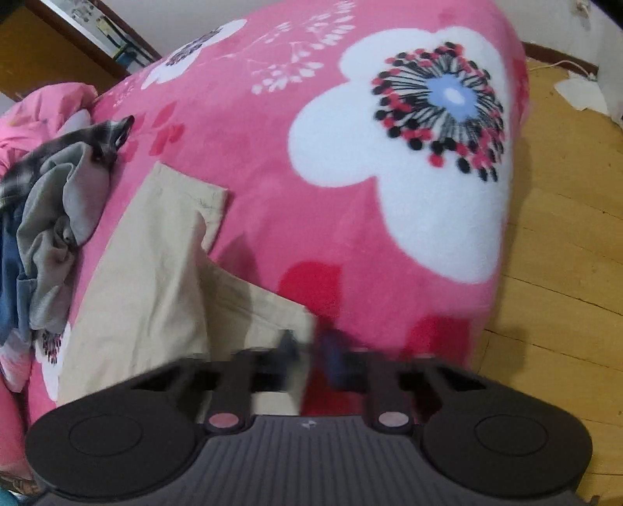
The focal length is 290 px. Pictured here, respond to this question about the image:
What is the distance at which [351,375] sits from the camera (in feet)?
0.28

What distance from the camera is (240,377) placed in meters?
0.07

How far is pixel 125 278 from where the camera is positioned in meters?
0.22

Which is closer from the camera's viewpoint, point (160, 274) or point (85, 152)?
point (160, 274)

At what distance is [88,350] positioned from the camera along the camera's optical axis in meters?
0.23

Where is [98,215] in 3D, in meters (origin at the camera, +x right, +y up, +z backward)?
(-0.303, 0.066, -0.325)

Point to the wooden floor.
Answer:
(565, 249)

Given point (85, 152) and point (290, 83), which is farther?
point (85, 152)

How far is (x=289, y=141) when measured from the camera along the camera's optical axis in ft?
0.58

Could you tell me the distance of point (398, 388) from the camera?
0.07 meters

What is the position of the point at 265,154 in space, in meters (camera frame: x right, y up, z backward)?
(-0.032, 0.073, -0.186)

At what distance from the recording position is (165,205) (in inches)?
8.47

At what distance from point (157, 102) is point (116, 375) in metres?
0.36

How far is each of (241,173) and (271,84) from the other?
0.09m

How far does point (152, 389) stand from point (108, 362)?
8.17 inches

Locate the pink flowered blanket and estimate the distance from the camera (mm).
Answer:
[296,155], 171 mm

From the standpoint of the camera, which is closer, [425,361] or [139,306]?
[425,361]

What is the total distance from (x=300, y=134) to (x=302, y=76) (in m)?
0.06

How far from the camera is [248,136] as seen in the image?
19.9 cm
